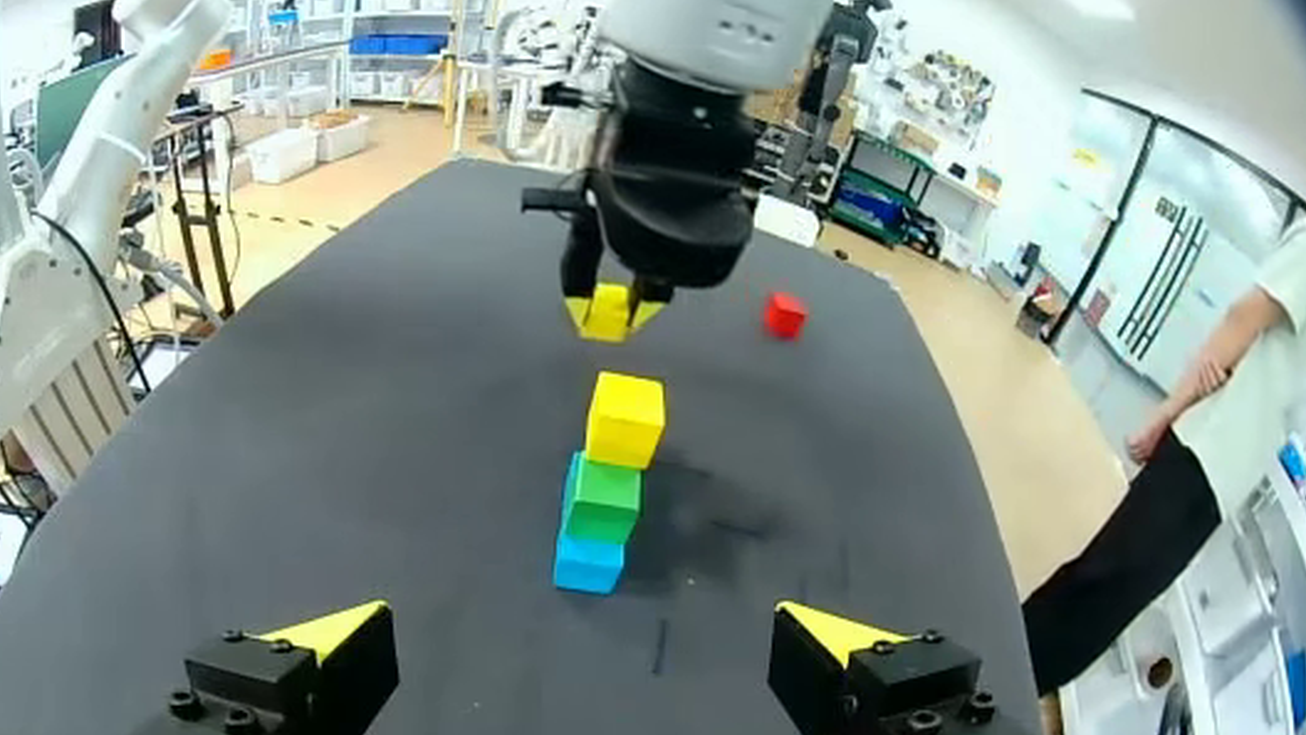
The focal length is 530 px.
Suppose the red cube at [787, 315] and the green cube at [599, 493] were shifted, keeping their distances from the camera, so it looked straight through both. Which would be at the back, the red cube at [787, 315] or the green cube at [599, 493]?
the red cube
Suppose the green cube at [599, 493] and the red cube at [787, 315] were aligned directly in front of the lens, one behind the other. Which would be hidden, the green cube at [599, 493] or the red cube at [787, 315]?
the red cube
If a scanner read this picture from top to bottom, which of the green cube at [599, 493] or the red cube at [787, 315] would get scanned first?
the red cube
